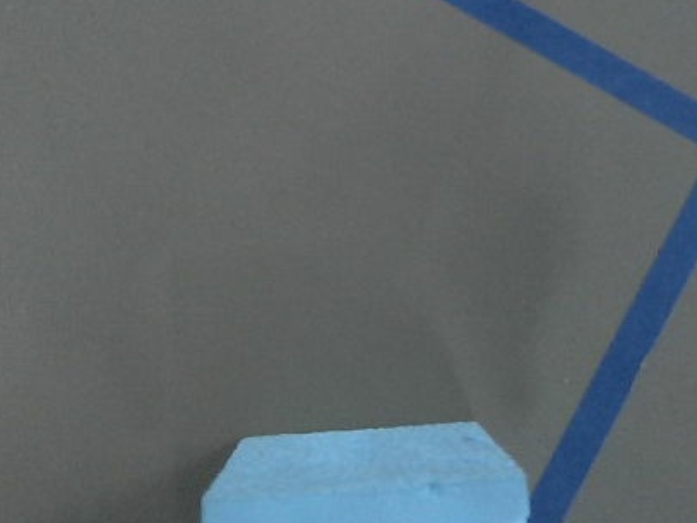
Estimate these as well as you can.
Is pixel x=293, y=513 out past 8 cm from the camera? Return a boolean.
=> true
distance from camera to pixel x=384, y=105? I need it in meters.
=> 0.203 m
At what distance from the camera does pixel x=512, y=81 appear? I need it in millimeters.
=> 202 mm
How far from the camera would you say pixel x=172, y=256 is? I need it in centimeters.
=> 20.3 cm
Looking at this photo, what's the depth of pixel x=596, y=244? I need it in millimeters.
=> 202 mm
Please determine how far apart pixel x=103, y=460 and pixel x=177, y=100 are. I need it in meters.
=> 0.092 m
